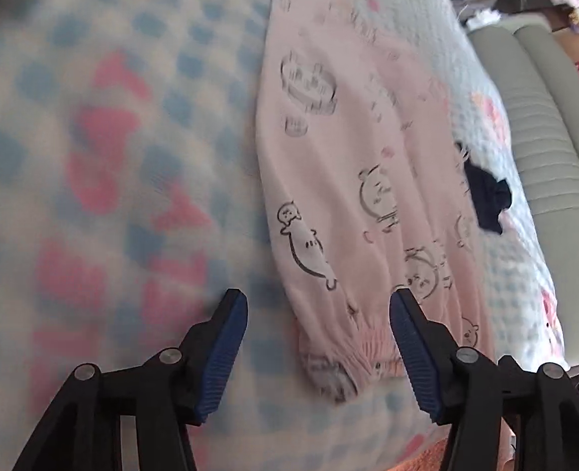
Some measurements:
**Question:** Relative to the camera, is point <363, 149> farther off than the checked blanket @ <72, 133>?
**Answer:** yes

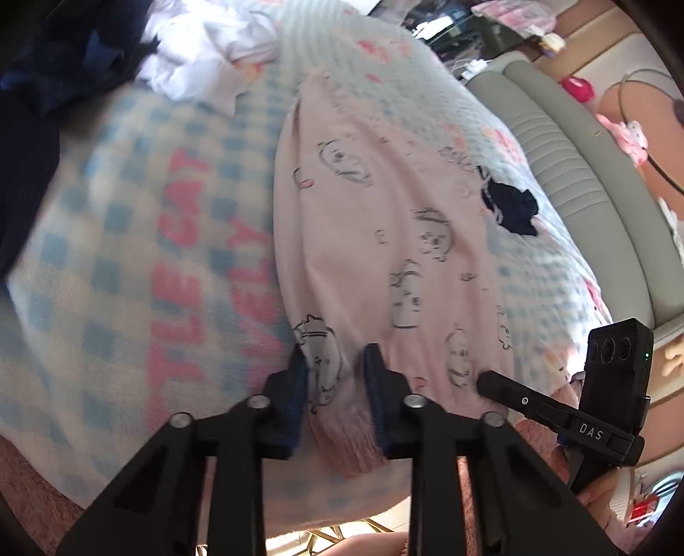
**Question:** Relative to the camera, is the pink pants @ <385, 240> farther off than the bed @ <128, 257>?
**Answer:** yes

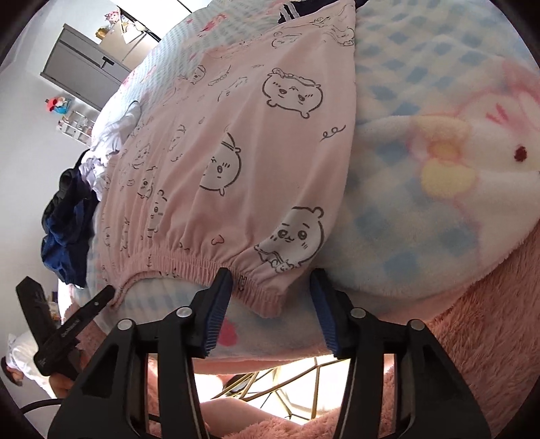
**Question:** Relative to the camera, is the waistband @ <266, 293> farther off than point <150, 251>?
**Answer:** no

